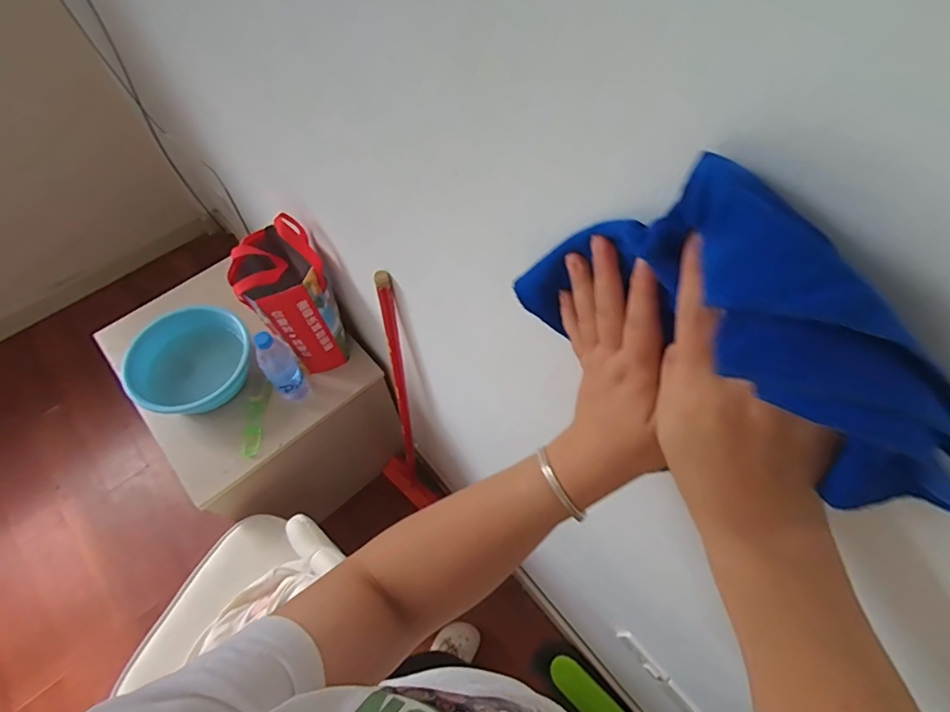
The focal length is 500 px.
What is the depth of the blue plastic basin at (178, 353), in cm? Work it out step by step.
Edge pixels: (120, 365), (249, 365)
True size ~ 27.4 cm
Apparent size = 249 - 120 = 129 px
Depth = focal length * true size / apparent size = 500 * 27.4 / 129 = 106.2 cm
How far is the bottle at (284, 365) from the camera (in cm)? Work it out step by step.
Edge pixels: (259, 332), (300, 399)
True size ~ 15.6 cm
Apparent size = sqrt((300 - 259)**2 + (399 - 332)**2) = 79 px
Depth = focal length * true size / apparent size = 500 * 15.6 / 79 = 98.7 cm
